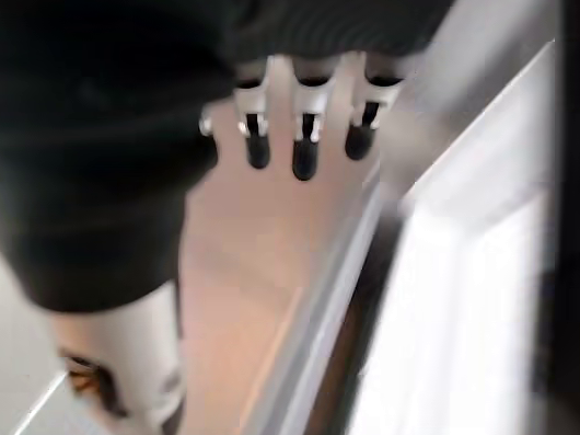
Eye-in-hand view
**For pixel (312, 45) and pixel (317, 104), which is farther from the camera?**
Pixel (317, 104)

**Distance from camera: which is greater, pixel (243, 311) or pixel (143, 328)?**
Pixel (243, 311)

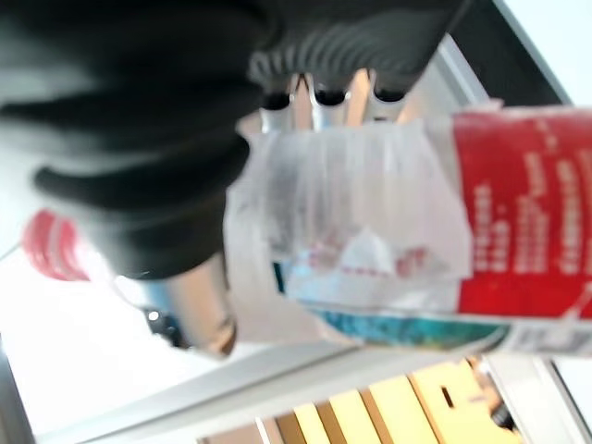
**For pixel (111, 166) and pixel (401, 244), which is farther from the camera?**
Pixel (401, 244)

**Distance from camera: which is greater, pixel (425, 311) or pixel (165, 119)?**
Pixel (425, 311)

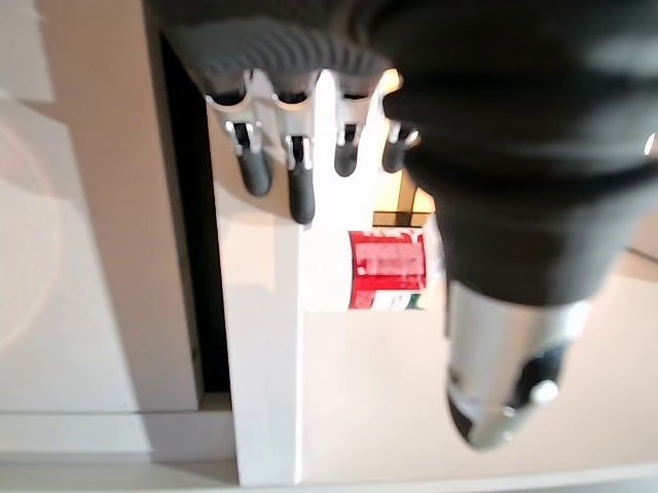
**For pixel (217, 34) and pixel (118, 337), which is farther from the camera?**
Pixel (118, 337)

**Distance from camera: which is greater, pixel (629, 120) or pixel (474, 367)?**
Pixel (474, 367)

